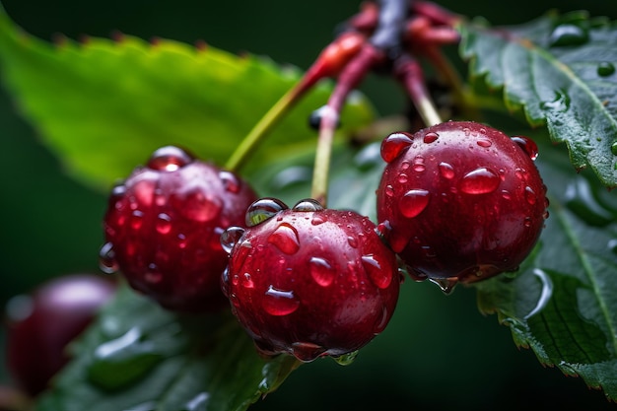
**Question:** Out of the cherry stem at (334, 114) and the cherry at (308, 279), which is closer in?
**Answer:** the cherry

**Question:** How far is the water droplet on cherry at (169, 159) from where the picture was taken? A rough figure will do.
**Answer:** roughly 0.15 m

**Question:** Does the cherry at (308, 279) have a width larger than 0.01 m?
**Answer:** yes

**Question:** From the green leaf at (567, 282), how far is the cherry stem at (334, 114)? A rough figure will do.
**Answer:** roughly 0.04 m

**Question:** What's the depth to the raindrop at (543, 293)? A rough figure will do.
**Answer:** roughly 0.15 m

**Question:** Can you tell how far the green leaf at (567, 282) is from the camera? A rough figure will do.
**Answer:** roughly 0.16 m

